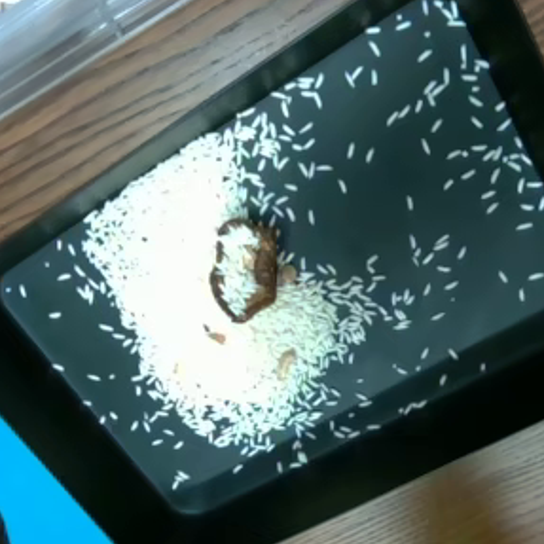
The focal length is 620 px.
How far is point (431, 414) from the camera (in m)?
0.309
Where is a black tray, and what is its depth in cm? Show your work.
Pixel: (524, 374)
Edges: (197, 109), (378, 494)
Size in pixels = sqrt((378 - 197)**2 + (494 - 109)**2) = 425 px
Real size ~ 19.5 cm
Distance = focal length * real size / size in pixels = 620 * 19.5 / 425 = 28.4 cm
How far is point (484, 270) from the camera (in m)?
0.285
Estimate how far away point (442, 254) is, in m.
0.283
